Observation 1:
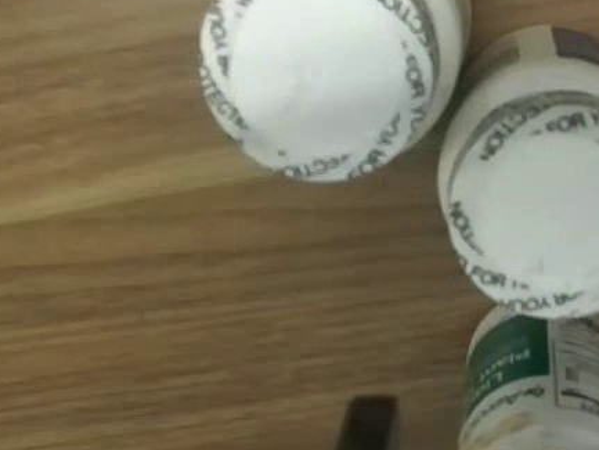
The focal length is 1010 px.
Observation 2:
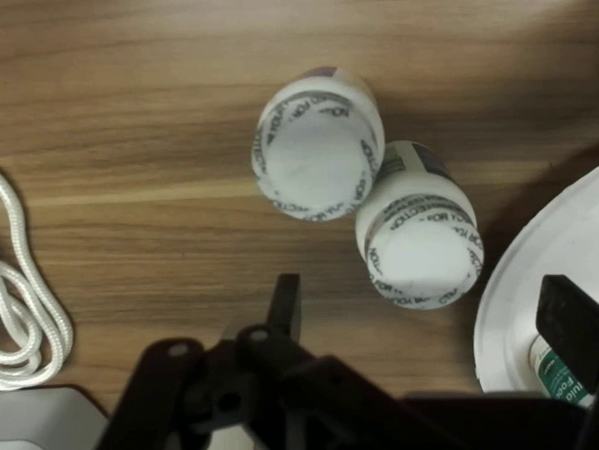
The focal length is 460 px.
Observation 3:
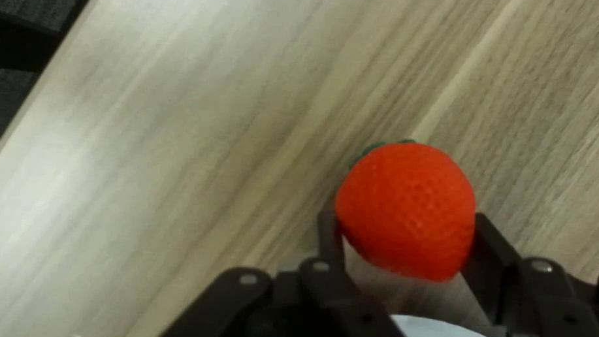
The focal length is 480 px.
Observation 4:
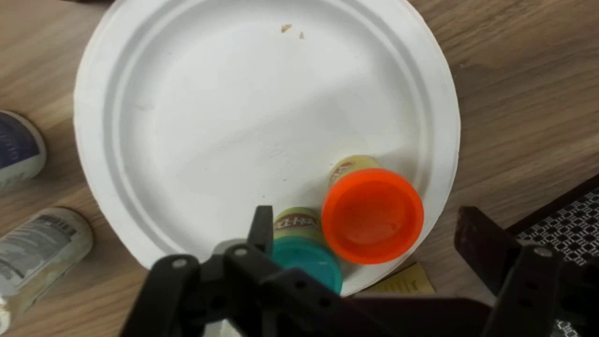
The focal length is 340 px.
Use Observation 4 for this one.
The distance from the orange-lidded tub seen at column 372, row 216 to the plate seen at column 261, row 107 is 9 centimetres.
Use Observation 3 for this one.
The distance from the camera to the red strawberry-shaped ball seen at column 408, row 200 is 14 centimetres.
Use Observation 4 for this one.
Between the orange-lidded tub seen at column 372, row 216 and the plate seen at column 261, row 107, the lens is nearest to the orange-lidded tub.
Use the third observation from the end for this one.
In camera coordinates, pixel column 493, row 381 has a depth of 25 centimetres.
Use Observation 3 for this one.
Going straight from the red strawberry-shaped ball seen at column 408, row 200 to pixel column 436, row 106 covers 7 centimetres.
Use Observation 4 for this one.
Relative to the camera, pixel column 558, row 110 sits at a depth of 21 centimetres.
